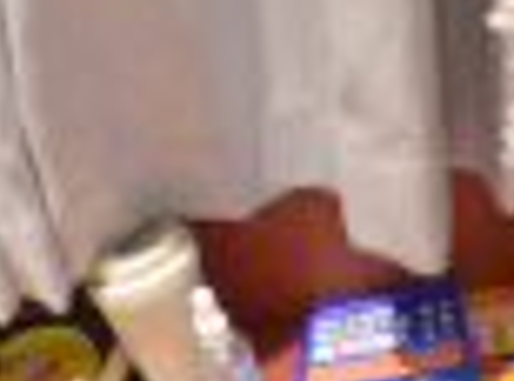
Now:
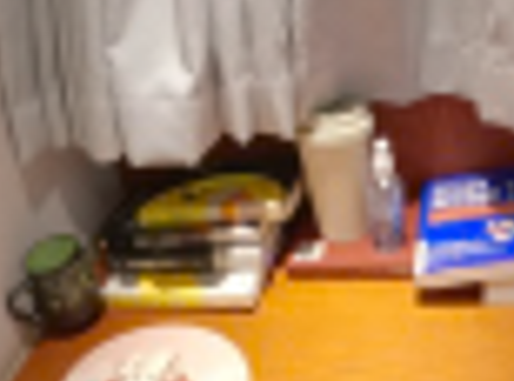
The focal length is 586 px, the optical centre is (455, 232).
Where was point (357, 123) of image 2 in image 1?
[165, 265]
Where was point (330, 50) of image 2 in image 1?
[97, 157]
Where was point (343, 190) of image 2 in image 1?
[172, 360]
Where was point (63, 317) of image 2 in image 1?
out of view
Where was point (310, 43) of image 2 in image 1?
[56, 156]
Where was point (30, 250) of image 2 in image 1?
out of view
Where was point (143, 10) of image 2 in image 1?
out of view
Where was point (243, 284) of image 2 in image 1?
out of view
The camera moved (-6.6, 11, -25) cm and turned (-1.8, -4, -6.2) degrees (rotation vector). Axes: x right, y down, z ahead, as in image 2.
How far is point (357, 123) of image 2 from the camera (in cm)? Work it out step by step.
Match in image 1: (165, 265)
Lens distortion: too large to triangulate
Depth ~ 62.7 cm
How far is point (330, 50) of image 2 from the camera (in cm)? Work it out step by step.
Match in image 1: (97, 157)
Lens distortion: too large to triangulate
Depth ~ 58.1 cm
